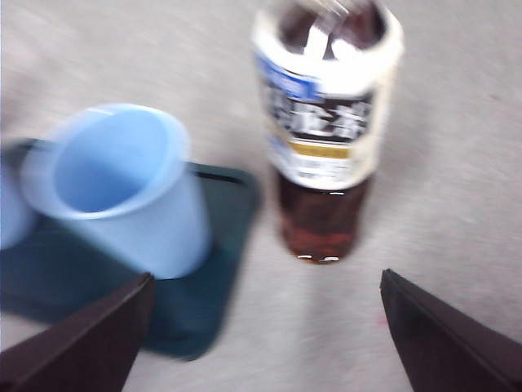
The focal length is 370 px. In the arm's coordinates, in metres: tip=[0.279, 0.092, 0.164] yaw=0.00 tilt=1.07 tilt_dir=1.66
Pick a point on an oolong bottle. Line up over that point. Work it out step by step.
Oolong bottle: pixel (326, 122)
Going straight down, the gripper lands at: (301, 385)
Offset right in the picture: about 0.025 m
Offset up in the picture: about 0.065 m
Picture right, in the arm's axes = (cos(yaw), sin(yaw)) = (cos(0.00), sin(0.00)) = (1.000, 0.000)
Picture up, in the arm's axes = (-sin(yaw), cos(yaw)) = (0.000, 1.000)
Move = offset right * picture right + offset up * picture up = 0.025 * (1.000, 0.000) + 0.065 * (0.000, 1.000) = (0.025, 0.065) m
Target = tip + move = (0.279, 0.092) + (0.025, 0.065) = (0.304, 0.157) m
Length of the move = sqrt(0.025^2 + 0.065^2) = 0.070 m
Already lined up (within 0.02 m)? 0.070 >= 0.02, so no
